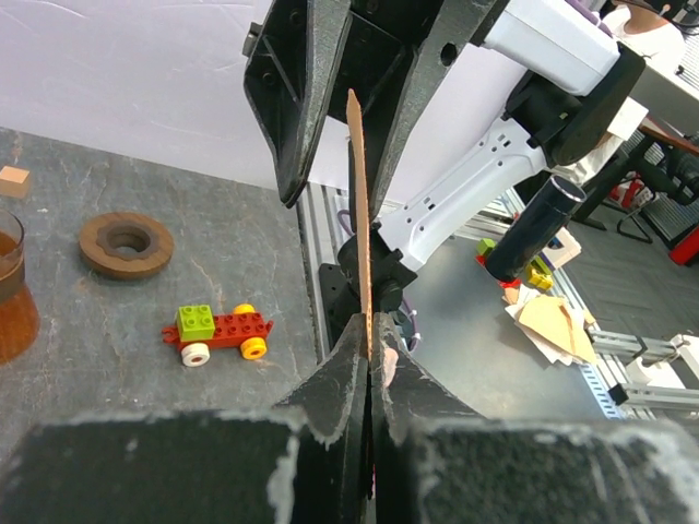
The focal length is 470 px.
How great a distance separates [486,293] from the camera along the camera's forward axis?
827 millimetres

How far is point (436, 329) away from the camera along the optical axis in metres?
0.709

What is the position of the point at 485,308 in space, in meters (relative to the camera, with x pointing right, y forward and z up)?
(0.233, 0.795, -0.079)

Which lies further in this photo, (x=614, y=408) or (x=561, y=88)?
(x=614, y=408)

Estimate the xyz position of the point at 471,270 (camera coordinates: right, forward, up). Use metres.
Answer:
(0.226, 0.861, -0.015)

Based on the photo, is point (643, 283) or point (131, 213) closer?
point (131, 213)

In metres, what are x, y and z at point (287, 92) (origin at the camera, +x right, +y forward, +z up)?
(-0.026, 0.206, 0.073)

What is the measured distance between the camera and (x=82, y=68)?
653 millimetres

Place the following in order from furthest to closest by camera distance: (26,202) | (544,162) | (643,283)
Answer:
(643,283)
(26,202)
(544,162)

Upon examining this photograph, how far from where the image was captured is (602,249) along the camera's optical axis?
3.180 m

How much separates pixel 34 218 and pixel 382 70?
52.0 centimetres

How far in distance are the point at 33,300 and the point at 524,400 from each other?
618 millimetres

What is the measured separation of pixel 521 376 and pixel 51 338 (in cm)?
60.9

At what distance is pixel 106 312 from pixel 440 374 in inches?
16.46

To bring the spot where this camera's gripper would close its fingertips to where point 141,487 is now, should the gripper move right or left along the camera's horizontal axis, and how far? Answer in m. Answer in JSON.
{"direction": "left", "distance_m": 0.020}

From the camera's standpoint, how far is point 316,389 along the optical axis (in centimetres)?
8.7

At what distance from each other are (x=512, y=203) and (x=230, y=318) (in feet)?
2.669

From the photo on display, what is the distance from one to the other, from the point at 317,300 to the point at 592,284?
2.578m

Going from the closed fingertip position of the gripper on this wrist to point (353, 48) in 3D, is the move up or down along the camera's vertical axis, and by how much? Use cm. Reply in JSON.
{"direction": "up", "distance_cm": 11.6}

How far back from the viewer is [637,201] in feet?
12.100

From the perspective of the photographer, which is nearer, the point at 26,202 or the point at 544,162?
the point at 544,162

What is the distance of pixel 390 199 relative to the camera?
35.64 inches

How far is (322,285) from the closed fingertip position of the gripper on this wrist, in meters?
0.510

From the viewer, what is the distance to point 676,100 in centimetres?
84.8

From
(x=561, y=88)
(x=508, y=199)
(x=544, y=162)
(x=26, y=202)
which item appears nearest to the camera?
(x=561, y=88)

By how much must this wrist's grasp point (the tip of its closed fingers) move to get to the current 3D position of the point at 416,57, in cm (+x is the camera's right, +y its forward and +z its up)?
(2.0, 4.0, 10.2)

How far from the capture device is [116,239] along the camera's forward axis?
0.572 meters
